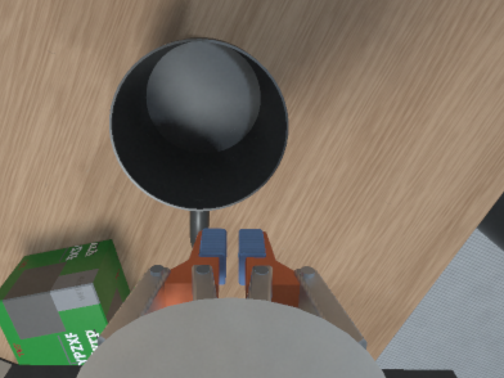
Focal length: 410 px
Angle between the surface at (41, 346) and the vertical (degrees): 90
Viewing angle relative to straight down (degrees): 25
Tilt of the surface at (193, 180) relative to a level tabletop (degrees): 86
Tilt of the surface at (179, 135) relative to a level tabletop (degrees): 0
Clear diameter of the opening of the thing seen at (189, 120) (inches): 3.1
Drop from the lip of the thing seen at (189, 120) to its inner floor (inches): 2.6
